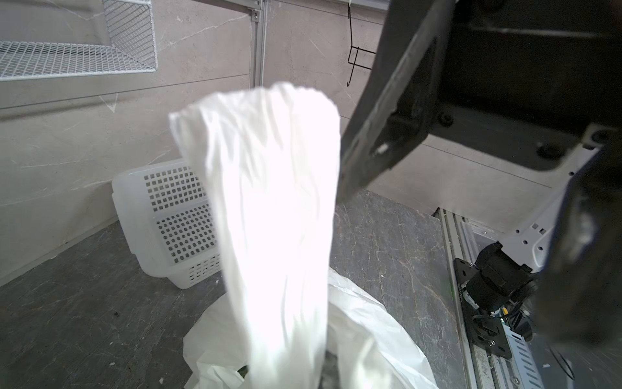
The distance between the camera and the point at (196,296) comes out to 0.37 m.
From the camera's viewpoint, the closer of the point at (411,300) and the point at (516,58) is the point at (516,58).
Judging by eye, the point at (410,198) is 0.78 m from the camera.
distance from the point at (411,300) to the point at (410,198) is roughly 0.40 m
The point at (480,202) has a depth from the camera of 0.71 m.
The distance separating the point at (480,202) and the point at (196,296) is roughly 0.83 m.
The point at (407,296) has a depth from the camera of 0.45 m.
